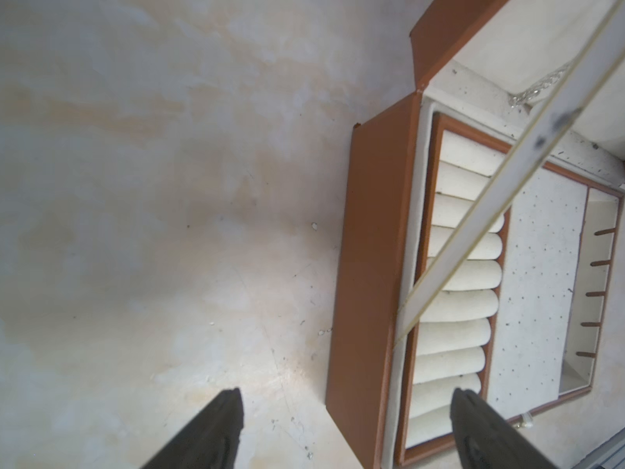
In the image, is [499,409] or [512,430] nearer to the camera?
[512,430]

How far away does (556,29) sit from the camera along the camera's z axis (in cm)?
9.1

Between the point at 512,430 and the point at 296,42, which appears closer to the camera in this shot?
the point at 512,430

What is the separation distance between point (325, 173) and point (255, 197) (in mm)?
43

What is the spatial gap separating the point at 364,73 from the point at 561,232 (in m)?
0.16

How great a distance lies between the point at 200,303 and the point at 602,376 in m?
0.57

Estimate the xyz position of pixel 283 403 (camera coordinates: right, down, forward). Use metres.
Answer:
(-0.017, 0.096, 0.157)

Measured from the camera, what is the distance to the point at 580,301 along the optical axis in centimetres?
19.3

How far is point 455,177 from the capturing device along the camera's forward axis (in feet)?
0.38

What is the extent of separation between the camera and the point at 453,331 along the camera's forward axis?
0.405ft

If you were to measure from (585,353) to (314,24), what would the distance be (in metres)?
0.30

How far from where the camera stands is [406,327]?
0.354 ft

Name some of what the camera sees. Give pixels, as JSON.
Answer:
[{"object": "jewelry chain", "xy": [534, 90]}]

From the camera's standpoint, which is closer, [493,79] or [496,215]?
[496,215]

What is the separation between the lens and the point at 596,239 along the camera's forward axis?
0.611 feet

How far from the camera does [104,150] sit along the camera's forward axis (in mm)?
119

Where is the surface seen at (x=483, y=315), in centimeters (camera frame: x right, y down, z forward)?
(9.3, 4.1, 13.2)

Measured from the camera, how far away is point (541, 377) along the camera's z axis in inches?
6.29
